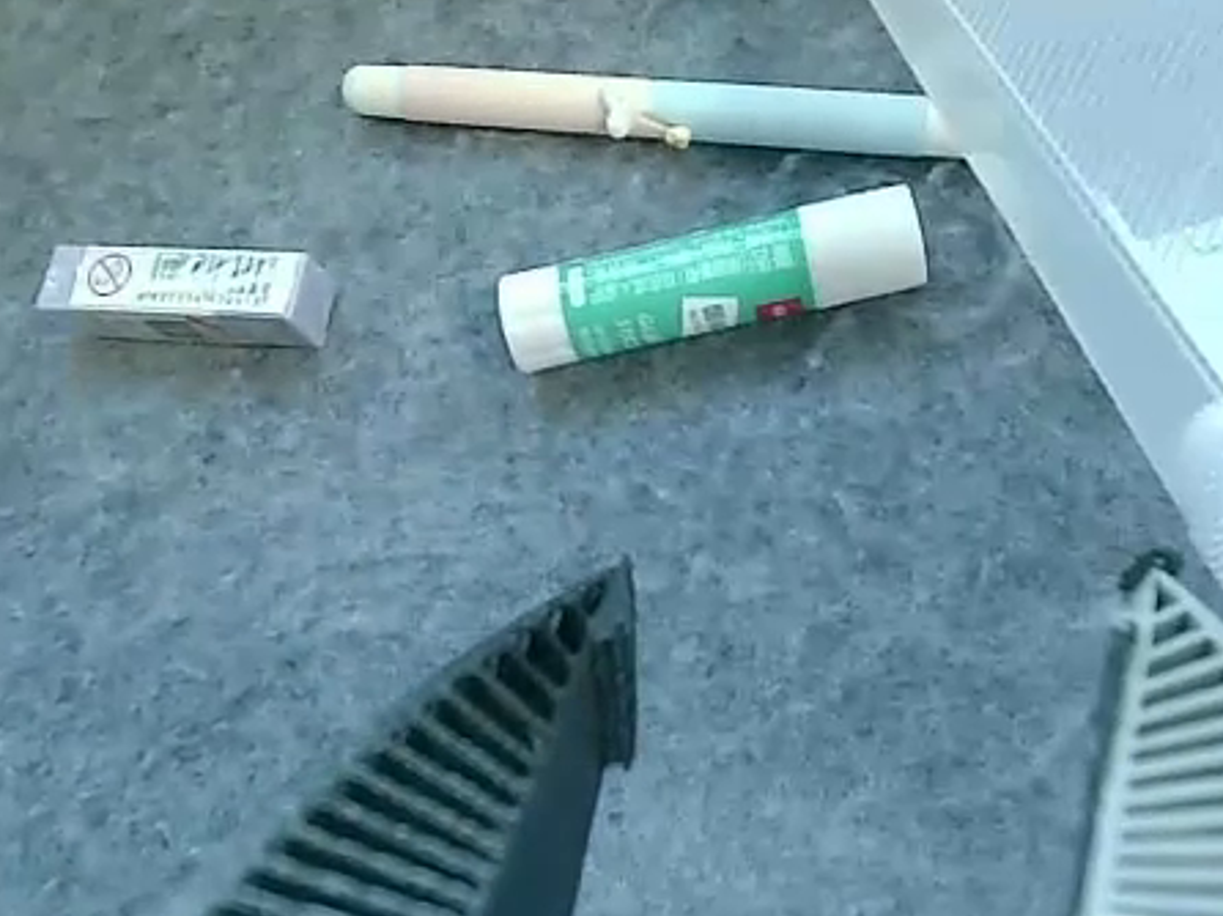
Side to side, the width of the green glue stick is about 18 mm.
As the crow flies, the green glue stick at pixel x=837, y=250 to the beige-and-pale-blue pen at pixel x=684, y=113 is 47 mm.
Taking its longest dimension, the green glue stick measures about 77 mm.
